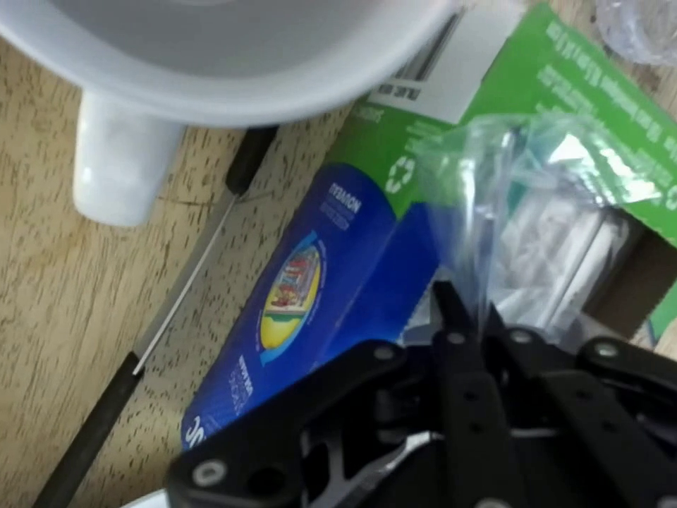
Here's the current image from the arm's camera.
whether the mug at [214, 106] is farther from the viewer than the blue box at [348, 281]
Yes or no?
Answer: no
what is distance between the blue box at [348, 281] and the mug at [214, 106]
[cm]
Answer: about 7.6 cm
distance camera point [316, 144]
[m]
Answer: about 0.208 m
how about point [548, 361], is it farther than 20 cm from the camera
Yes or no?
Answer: no
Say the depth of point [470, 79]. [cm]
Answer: about 13.9 cm
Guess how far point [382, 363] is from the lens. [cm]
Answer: about 11.5 cm
